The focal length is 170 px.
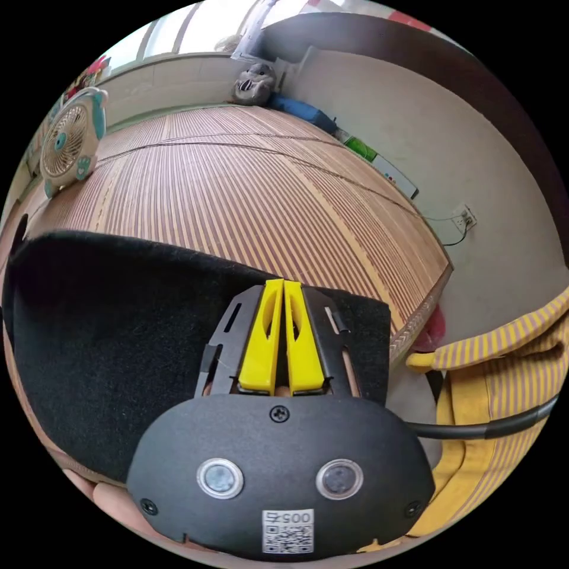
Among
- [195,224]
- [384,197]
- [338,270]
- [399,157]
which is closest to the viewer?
[195,224]

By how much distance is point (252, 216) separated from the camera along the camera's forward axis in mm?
271

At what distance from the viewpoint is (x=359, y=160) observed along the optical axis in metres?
0.638

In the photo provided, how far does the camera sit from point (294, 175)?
1.215 ft

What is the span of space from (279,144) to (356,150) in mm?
787

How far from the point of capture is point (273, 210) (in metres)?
0.290

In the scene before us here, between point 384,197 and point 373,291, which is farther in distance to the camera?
point 384,197

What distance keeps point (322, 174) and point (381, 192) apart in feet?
0.866

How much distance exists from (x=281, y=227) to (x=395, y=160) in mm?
1072

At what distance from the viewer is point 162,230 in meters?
0.213

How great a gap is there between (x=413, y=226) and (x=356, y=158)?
0.456m

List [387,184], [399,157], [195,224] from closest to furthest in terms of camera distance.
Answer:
1. [195,224]
2. [387,184]
3. [399,157]

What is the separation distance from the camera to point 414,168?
0.655 meters

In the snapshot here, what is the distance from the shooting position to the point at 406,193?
0.762 meters

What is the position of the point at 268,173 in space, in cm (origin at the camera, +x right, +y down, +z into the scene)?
(-4.2, -27.1, 34.3)

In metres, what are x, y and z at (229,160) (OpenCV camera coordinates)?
(-0.142, -0.319, 0.336)

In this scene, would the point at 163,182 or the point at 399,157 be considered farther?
the point at 399,157

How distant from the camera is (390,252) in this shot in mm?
359

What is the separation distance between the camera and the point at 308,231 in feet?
0.964

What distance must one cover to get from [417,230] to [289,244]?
0.548 meters

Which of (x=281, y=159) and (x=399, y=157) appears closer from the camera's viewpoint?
(x=281, y=159)

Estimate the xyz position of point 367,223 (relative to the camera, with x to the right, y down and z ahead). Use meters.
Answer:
(0.208, -0.164, 0.376)

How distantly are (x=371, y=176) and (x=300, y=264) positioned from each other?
0.623 m
